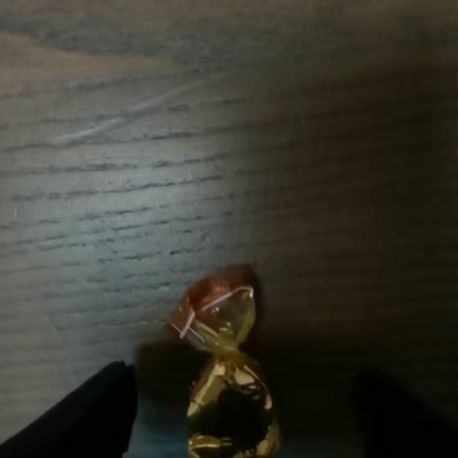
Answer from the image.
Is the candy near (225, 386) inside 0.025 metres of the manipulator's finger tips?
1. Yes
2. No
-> 1.
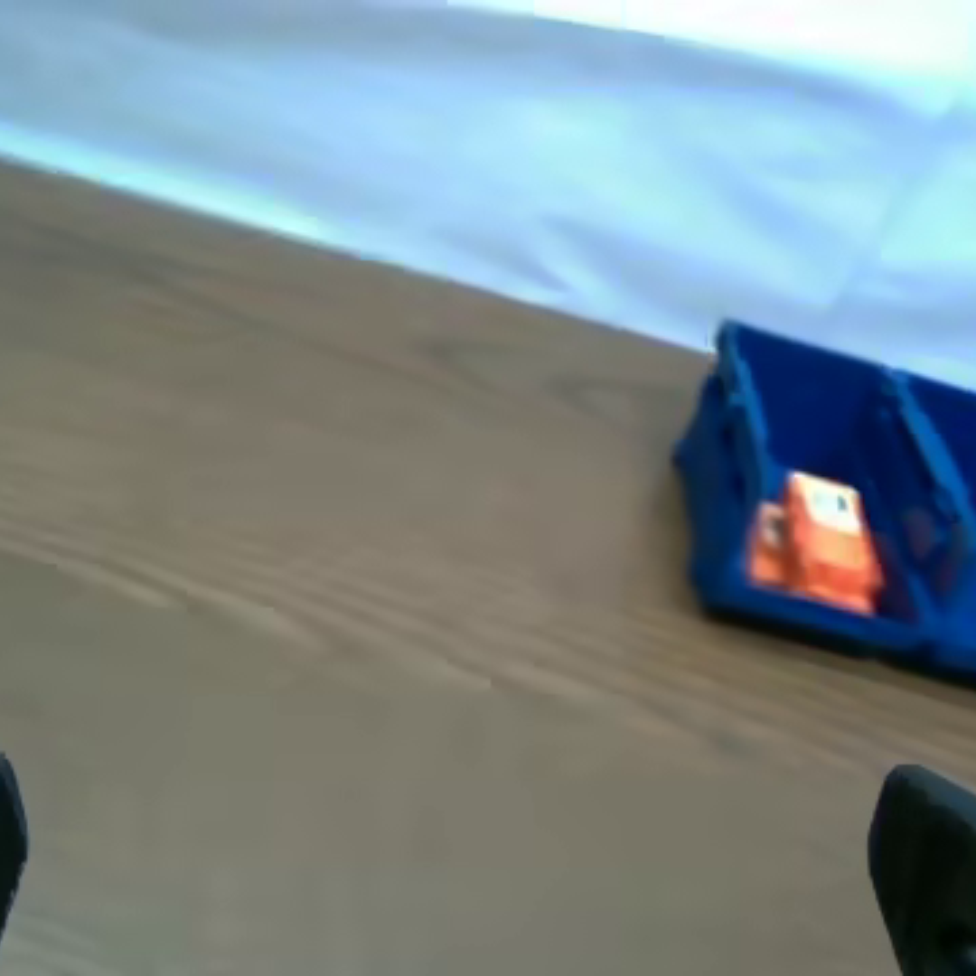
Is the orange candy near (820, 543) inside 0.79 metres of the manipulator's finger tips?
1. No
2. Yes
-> 2.
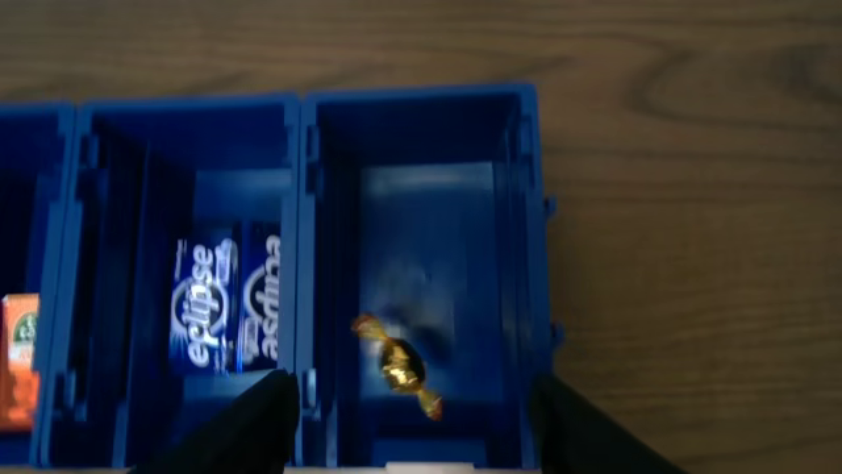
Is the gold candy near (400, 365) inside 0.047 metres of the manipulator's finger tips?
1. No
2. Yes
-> 1.
